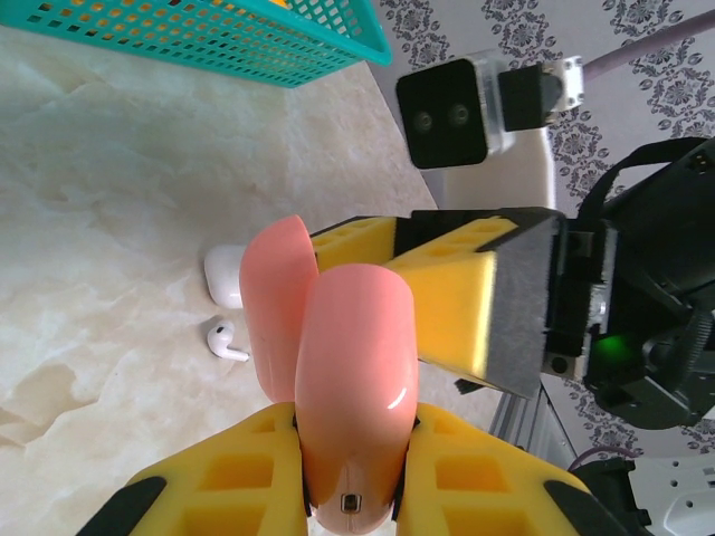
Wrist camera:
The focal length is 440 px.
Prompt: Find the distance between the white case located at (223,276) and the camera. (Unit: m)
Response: 0.286 m

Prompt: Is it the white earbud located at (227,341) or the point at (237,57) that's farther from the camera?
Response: The point at (237,57)

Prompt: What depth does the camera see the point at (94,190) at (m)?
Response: 0.256 m

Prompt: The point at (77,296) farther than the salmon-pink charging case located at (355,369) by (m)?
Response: 0.161 m

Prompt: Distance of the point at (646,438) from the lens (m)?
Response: 0.700 m

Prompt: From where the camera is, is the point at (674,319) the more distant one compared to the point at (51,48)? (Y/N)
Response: N

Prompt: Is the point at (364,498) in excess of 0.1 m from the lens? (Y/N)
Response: N

